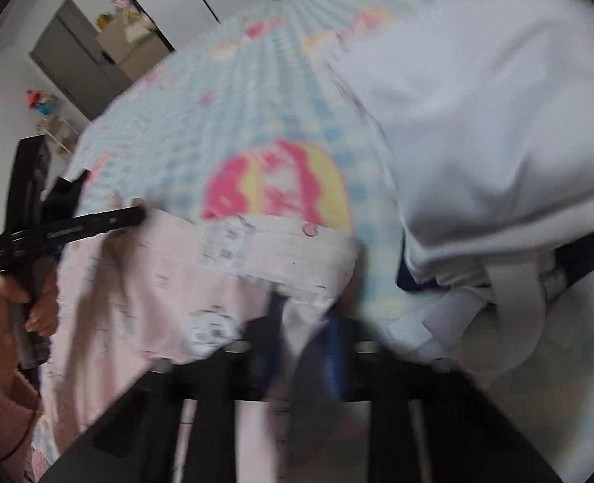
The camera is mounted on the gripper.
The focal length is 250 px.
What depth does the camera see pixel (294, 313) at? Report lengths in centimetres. The depth is 10.6 cm.
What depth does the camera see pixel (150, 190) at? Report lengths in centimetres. The depth is 24.7 cm.
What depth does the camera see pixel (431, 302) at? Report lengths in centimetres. The depth is 9.5 cm.
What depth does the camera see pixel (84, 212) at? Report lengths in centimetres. The depth is 37.6 cm.
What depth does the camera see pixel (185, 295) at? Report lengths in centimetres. The depth is 14.4 cm.
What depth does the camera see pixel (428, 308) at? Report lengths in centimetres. The depth is 9.4 cm.
